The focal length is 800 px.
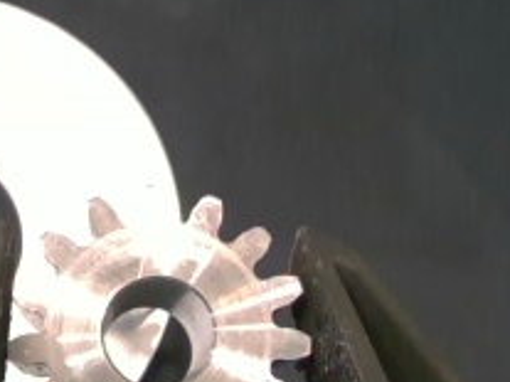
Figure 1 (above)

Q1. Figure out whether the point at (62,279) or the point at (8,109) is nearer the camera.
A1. The point at (62,279)

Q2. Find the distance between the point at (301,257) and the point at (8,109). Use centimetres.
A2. 13 cm

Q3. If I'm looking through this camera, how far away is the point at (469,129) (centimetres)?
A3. 27 cm

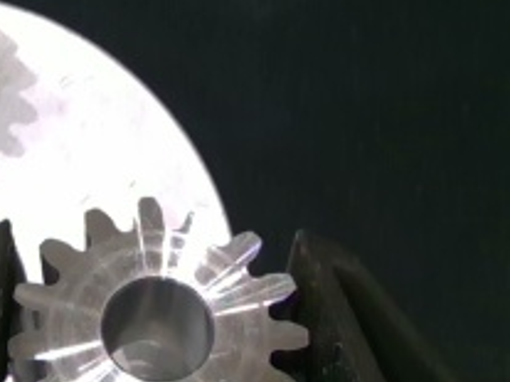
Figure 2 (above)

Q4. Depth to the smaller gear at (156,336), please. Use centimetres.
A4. 12 cm

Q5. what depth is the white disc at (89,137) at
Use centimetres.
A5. 17 cm

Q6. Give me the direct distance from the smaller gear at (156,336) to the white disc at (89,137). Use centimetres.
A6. 7 cm

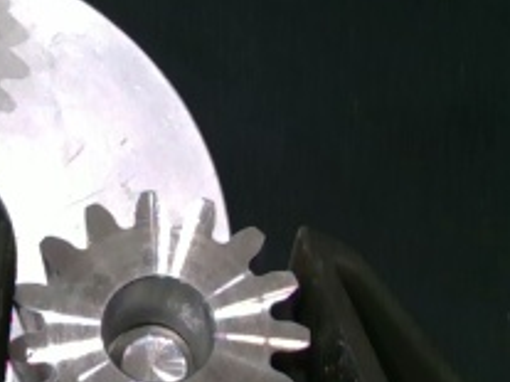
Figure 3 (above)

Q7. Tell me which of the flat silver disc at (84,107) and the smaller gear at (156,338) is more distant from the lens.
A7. The flat silver disc

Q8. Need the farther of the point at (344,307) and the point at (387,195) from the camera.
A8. The point at (387,195)

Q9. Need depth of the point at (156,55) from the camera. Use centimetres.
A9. 18 cm

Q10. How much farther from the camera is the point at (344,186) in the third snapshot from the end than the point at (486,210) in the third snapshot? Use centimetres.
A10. 6 cm

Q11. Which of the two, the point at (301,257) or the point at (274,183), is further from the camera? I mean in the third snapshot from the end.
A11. The point at (274,183)

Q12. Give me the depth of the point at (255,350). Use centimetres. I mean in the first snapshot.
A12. 11 cm

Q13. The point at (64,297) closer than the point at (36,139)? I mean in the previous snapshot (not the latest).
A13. Yes

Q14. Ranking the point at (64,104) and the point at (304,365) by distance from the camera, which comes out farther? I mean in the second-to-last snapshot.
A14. The point at (64,104)

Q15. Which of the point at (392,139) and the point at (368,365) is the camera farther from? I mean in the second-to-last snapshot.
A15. The point at (392,139)

